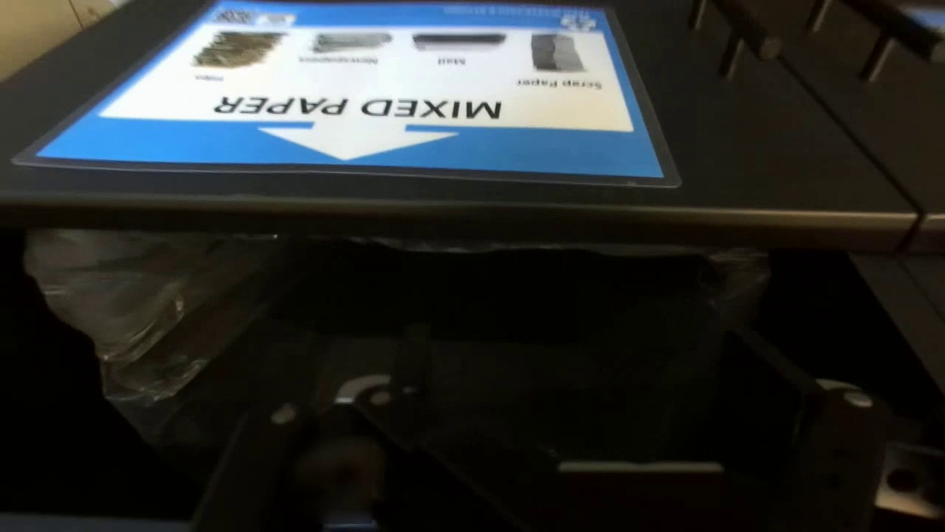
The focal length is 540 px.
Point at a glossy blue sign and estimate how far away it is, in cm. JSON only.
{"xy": [355, 87], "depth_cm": 29.6}
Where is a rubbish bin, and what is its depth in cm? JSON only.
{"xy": [355, 212], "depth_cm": 22.7}
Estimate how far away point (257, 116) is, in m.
0.272
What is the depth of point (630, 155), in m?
0.249
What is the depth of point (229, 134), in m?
0.258
